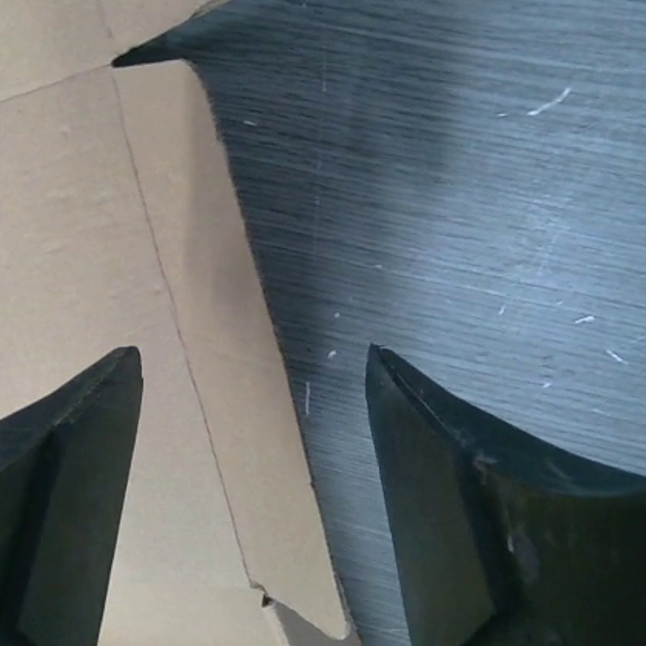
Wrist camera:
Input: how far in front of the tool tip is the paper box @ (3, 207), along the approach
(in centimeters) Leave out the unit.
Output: 7.9
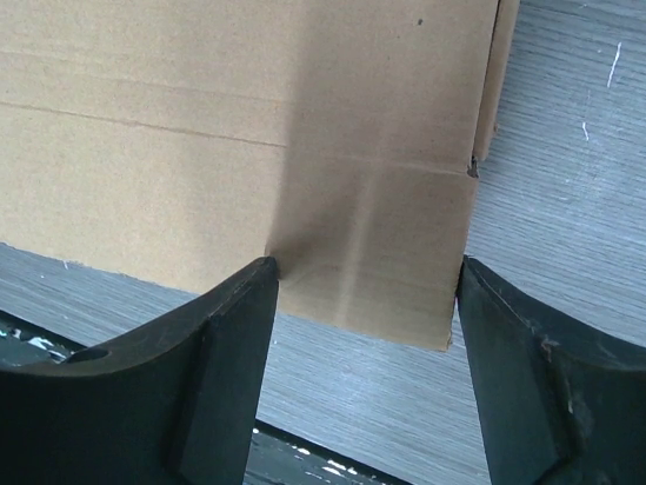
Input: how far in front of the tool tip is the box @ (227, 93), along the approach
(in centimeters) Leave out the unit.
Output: 3.0
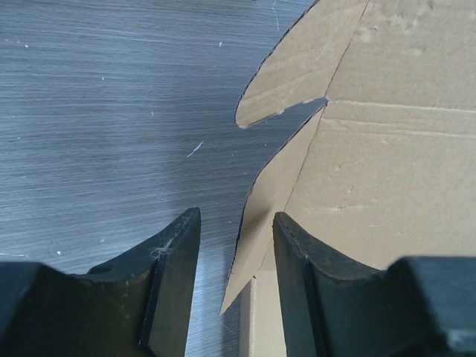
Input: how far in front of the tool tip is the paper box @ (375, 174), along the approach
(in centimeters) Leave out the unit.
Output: 2.4
